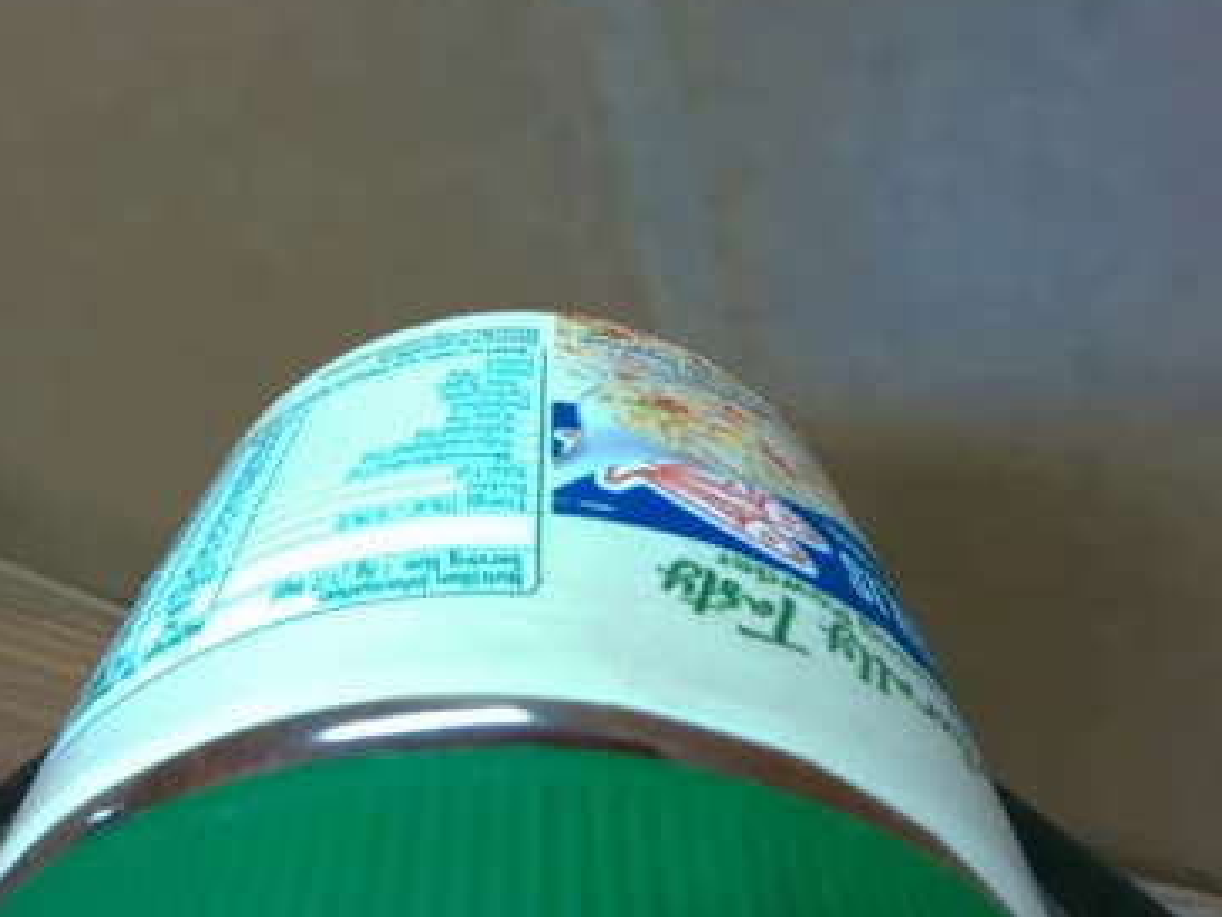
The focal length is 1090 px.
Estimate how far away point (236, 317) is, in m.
0.287
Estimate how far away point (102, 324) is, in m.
0.329
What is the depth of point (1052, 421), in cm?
18.3
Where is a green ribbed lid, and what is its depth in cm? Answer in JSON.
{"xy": [448, 871], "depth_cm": 5.1}
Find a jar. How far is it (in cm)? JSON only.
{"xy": [515, 737], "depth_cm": 5.8}
